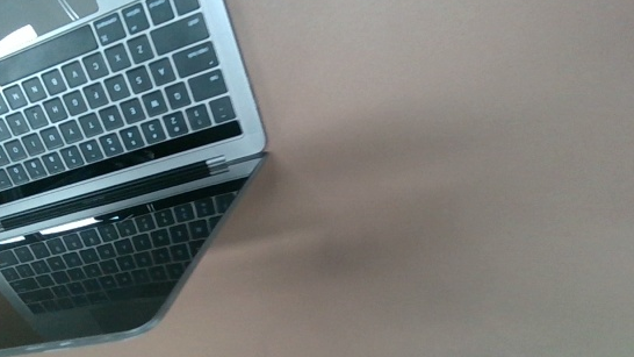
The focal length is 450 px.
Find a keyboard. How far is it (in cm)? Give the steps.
Pixel: (121, 92)
Endpoints: (45, 41), (90, 177)
Size in pixels = √((90 − 45)² + (177 − 41)²) = 143 px
True size ≈ 10.2 cm
Distance = focal length × true size / size in pixels = 450 × 10.2 / 143 = 32.1 cm
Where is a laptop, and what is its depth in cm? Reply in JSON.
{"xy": [72, 104], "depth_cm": 33.5}
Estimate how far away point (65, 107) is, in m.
0.338
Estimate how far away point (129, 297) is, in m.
0.172
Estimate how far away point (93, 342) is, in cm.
15.1
